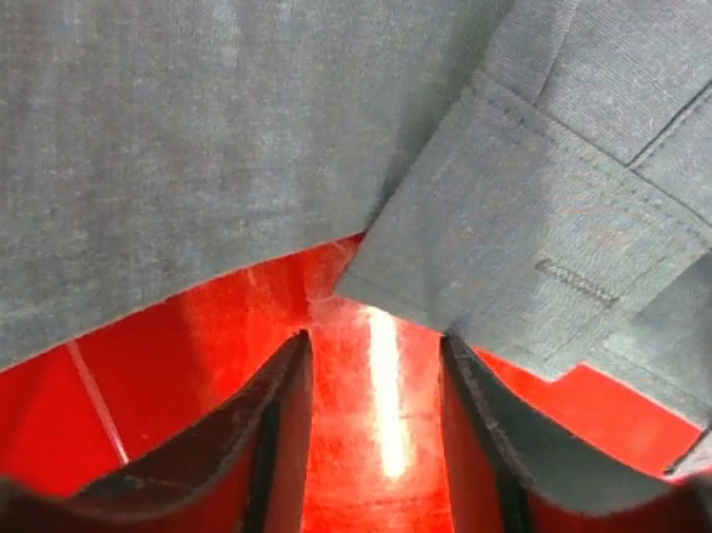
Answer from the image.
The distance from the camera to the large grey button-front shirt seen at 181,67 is 107 mm.
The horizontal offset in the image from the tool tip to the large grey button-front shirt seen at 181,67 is 30 mm to the left.
